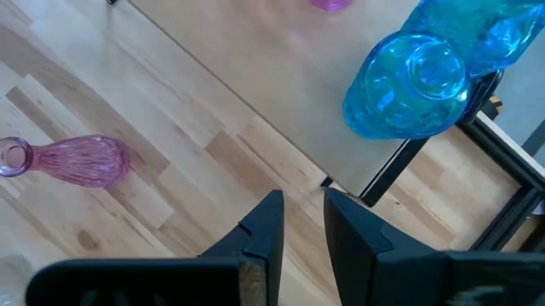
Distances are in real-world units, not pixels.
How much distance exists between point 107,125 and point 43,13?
18.5 cm

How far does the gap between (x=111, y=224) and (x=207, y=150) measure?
164 mm

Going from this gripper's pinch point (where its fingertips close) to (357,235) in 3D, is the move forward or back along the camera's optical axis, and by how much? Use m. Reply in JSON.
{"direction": "back", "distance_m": 0.040}

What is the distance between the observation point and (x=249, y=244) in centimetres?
6.3

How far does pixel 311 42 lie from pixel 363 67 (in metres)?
0.089

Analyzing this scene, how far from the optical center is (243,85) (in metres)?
0.245

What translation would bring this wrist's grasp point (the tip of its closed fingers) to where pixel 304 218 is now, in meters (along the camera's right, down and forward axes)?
(0.027, 0.074, 0.276)

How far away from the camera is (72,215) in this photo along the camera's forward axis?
1.213ft

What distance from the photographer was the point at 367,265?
6.5 centimetres

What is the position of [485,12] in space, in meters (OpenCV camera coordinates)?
(0.117, -0.079, 0.154)

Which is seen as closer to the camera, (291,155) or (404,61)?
(404,61)

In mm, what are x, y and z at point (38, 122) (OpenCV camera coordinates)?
(-329, -41, 375)

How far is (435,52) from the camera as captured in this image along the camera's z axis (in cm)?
15.0

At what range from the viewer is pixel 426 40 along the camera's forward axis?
0.506 feet

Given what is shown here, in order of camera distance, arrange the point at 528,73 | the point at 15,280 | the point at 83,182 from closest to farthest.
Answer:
1. the point at 83,182
2. the point at 15,280
3. the point at 528,73

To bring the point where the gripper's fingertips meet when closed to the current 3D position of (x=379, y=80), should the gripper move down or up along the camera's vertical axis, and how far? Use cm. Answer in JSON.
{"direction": "up", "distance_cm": 6.2}

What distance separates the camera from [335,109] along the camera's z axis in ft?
0.811

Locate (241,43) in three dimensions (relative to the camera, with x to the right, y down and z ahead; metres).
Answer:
(-0.033, -0.098, 0.247)

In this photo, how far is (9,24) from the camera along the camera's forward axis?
1.251 feet

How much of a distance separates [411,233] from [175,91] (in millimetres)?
391

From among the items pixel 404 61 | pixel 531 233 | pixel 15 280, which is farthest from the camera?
pixel 531 233

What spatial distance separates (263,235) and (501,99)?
1.677 m

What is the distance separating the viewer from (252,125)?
390mm

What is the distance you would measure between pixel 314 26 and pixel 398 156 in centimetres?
13.8

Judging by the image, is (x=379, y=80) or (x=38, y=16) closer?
(x=379, y=80)

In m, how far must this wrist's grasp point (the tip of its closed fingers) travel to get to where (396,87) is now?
0.095

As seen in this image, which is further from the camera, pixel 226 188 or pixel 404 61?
pixel 226 188
